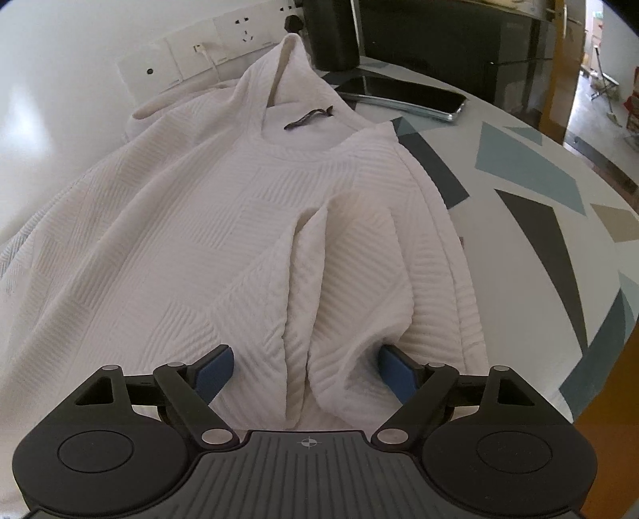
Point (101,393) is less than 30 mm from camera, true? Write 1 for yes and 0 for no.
0
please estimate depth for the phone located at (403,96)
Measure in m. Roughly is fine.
0.31 m.
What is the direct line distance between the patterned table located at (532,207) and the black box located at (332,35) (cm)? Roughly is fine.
40 cm.
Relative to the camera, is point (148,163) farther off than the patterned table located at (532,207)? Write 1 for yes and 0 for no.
1
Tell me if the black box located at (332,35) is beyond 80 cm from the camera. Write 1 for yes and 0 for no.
0
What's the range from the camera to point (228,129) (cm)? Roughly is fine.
31 cm.
